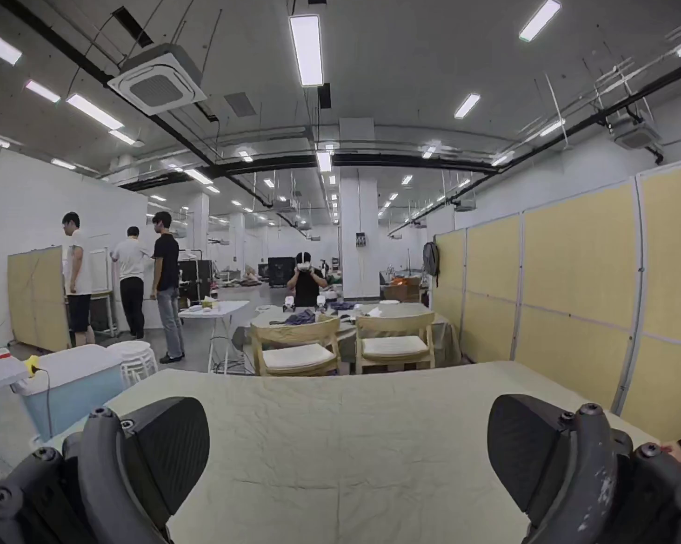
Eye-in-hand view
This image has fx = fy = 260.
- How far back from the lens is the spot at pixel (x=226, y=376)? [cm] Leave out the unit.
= 124.5
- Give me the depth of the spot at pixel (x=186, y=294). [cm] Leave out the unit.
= 600.2
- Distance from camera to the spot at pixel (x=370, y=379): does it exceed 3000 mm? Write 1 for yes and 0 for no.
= 0
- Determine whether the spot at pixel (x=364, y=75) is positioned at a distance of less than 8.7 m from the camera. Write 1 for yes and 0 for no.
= 1
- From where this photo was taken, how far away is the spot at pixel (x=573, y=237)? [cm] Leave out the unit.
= 109.0
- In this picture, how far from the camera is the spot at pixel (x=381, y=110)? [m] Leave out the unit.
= 6.444
